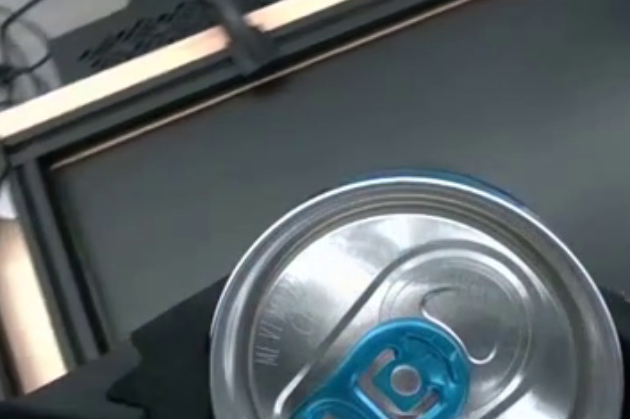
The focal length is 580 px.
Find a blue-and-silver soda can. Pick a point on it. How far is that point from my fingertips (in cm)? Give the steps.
Where the fingertips would meet: pixel (398, 301), depth ~ 11.0 cm
Blue-and-silver soda can: pixel (413, 346), depth ~ 7.5 cm
Ahead = object depth - fingertip depth = 7.5 - 11.0 = -3.5 cm
Right of the fingertips ~ -0.1 cm
Down from the fingertips ~ 0.0 cm
Total distance = sqrt(ahead**2 + right**2 + down**2) = sqrt((-3.5)**2 + (-0.1)**2 + 0.0**2) = 3.5 cm
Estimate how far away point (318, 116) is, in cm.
35.9
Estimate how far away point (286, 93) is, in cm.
36.2
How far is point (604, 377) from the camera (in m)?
0.072
